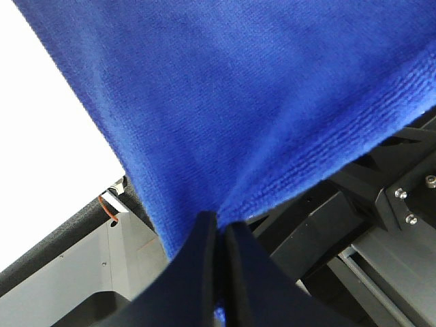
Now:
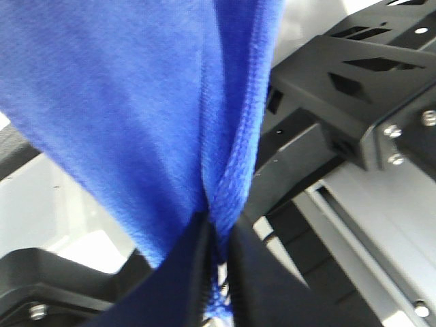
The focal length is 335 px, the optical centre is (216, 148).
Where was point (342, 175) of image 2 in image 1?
[371, 240]
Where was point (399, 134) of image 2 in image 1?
[406, 195]
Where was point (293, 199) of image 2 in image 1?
[328, 264]
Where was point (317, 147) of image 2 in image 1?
[343, 213]
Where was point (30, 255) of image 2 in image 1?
[108, 297]
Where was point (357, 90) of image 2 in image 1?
[370, 162]
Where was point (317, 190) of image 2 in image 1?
[350, 256]
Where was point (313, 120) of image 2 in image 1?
[336, 189]
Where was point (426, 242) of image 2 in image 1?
out of view
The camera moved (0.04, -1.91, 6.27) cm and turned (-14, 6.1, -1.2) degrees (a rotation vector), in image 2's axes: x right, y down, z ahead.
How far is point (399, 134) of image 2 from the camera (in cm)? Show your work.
Same point in image 1: (406, 195)
Lens distortion: small
With the camera's turn undone = (406, 195) rotated by (14, -6.1, 1.2) degrees = (360, 116)
Parallax in x = 360 - 399 = -39 px
Pixels from centre = 360 - 216 = 144 px
Depth = (focal length * move right - pixels from centre * move ahead) / parallax = (335 * 0.04 - 144 * 6.27) / (-39) = (13.4 - 902.88) / (-39) = -889.48 / (-39) = 22.8 cm
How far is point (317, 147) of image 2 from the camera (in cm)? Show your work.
Same point in image 1: (343, 213)
Lens distortion: small
With the camera's turn undone = (343, 213) rotated by (14, -6.1, 1.2) degrees = (301, 132)
Parallax in x = 301 - 317 = -16 px
Pixels from centre = 301 - 216 = 85 px
Depth = (focal length * move right - pixels from centre * move ahead) / parallax = (335 * 0.04 - 85 * 6.27) / (-16) = (13.4 - 532.95) / (-16) = -519.55 / (-16) = 32.5 cm
